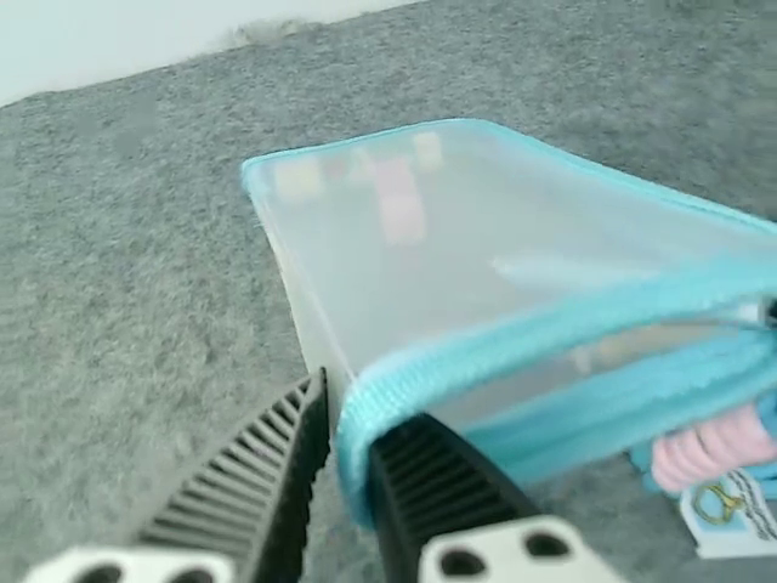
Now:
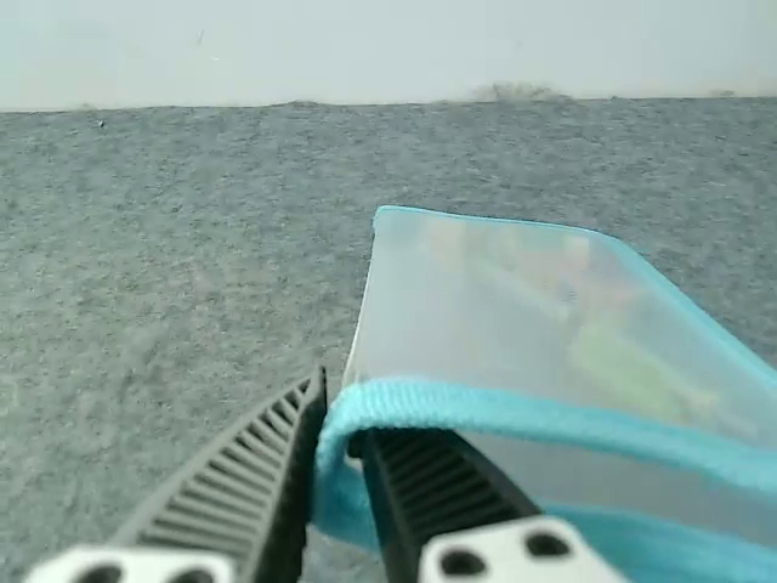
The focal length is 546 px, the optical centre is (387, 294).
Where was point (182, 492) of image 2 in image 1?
on the gripper
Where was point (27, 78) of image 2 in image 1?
out of view
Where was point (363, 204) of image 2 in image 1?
[123, 188]
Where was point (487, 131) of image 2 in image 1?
[243, 78]
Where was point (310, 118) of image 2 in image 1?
[48, 110]
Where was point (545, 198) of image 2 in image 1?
[310, 133]
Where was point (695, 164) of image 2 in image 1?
[445, 63]
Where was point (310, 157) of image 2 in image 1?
[56, 153]
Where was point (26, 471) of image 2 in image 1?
out of view
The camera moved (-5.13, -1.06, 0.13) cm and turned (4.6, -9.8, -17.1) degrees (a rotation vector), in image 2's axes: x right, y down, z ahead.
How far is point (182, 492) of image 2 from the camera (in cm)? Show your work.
In image 1: it moves with the camera, so can't triangulate
Depth by eye ~ 8.6 cm
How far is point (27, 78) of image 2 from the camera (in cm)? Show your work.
In image 1: out of view, so can't triangulate
Depth by eye ~ 35.0 cm
